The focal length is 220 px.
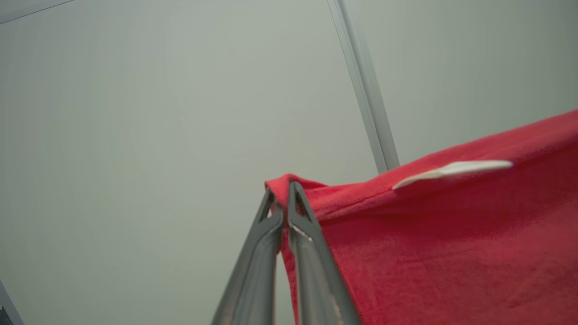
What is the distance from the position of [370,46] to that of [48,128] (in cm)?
78.0

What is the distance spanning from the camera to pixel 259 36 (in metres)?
0.524

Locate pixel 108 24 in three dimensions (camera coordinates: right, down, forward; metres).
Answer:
(-0.403, -0.332, 0.466)

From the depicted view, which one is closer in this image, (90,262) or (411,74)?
(90,262)

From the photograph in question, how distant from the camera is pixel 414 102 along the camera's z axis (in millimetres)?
601

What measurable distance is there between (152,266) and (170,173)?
224mm

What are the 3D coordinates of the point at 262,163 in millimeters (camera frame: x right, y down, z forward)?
(-66, -22, 543)

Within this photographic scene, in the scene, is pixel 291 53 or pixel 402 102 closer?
pixel 291 53

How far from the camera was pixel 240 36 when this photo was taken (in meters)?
0.516

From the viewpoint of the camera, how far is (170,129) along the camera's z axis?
0.499 metres

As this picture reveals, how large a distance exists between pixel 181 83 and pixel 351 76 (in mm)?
419

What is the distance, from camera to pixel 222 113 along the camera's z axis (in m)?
0.519

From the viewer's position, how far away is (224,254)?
53.6 centimetres

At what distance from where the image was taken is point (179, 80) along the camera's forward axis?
49.8cm

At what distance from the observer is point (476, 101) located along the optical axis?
61.9 centimetres

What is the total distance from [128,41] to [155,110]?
165 millimetres

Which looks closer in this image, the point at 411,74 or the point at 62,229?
the point at 62,229
